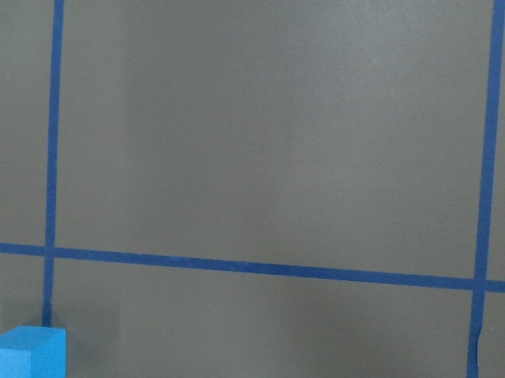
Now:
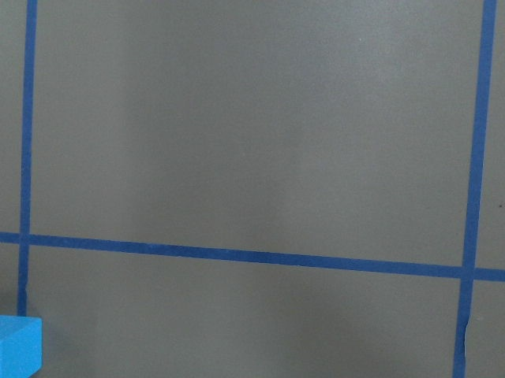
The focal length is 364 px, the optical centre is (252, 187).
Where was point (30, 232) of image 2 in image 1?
[55, 245]
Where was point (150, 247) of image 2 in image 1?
[170, 260]
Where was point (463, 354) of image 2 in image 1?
[476, 364]
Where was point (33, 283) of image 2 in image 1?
[58, 295]
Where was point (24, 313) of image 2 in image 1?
[50, 325]
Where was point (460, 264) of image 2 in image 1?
[472, 277]
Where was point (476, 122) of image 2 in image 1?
[485, 139]
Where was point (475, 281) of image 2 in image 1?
[487, 293]
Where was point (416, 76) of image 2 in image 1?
[427, 95]
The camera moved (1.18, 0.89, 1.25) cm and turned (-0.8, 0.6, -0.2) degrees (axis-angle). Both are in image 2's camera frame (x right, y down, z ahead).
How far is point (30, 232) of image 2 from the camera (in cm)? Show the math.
Same point in image 1: (55, 245)
Lens distortion: small
With the camera's turn undone = (55, 245) rotated by (0.8, -0.6, 0.2) degrees = (50, 239)
Disparity in x = 50 - 30 = 20 px
Pixels from centre = 50 - 252 = -202 px
Depth = (focal length * move right - pixels from centre * move ahead) / disparity = (364 * 1.18 - (-202) * 1.25) / 20 = (429.52 - (-252.5)) / 20 = 682.02 / 20 = 34.1 cm
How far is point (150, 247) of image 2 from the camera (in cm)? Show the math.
Same point in image 1: (170, 260)
Lens distortion: small
With the camera's turn undone = (170, 260) rotated by (0.8, -0.6, 0.2) degrees = (166, 255)
Disparity in x = 166 - 150 = 16 px
Pixels from centre = 166 - 252 = -86 px
Depth = (focal length * move right - pixels from centre * move ahead) / disparity = (364 * 1.18 - (-86) * 1.25) / 16 = (429.52 - (-107.5)) / 16 = 537.02 / 16 = 33.6 cm
